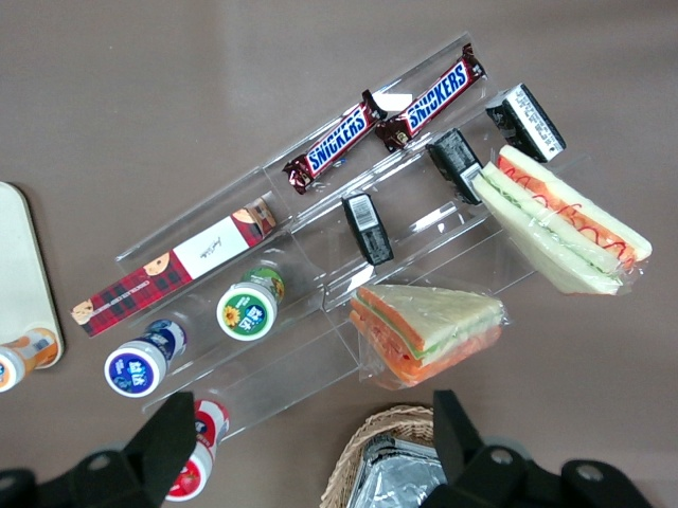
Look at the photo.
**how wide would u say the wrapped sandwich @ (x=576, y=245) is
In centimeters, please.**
6.5

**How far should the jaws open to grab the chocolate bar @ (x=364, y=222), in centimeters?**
2.8

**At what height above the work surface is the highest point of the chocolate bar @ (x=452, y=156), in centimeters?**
14.0

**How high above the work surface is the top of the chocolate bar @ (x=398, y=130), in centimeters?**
4.7

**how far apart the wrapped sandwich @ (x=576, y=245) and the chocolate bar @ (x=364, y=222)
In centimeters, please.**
18.1

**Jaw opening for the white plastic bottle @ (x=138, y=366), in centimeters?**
4.8

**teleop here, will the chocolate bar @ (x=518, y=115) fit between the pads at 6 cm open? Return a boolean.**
true

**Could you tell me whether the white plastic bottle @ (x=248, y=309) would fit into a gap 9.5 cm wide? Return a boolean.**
true

